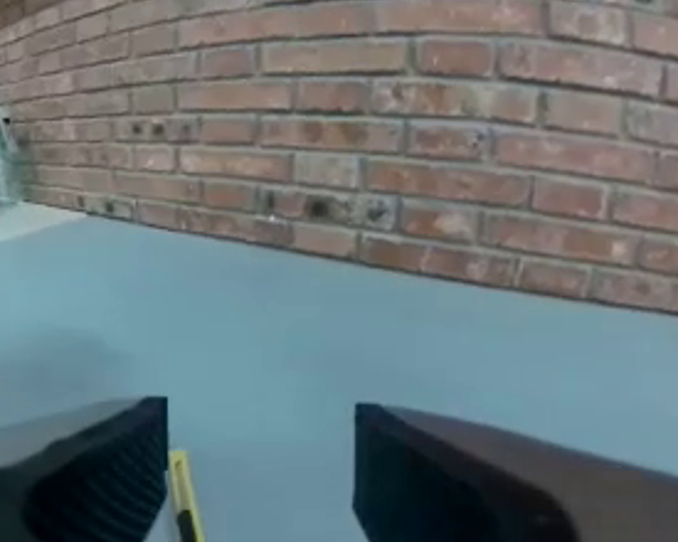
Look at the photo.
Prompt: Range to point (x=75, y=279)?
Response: ~18.6 inches

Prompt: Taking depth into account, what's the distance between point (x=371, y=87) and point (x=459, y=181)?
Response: ~7.3 inches

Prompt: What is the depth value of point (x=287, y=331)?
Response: ~17.0 inches

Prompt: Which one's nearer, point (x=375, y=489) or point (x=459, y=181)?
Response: Point (x=375, y=489)

